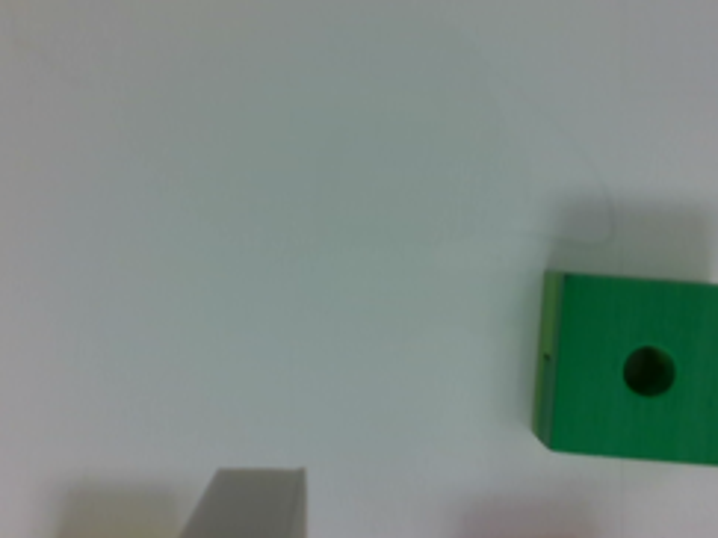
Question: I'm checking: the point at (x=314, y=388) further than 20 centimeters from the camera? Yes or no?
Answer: yes

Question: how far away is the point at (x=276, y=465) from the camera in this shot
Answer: 31.7 centimeters

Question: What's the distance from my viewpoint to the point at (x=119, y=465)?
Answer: 31.6 centimeters

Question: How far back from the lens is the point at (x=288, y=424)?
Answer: 31.6 centimeters

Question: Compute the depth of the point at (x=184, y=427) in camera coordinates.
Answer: 31.6 centimeters

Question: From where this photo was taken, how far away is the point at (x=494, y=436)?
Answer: 31.7 centimeters

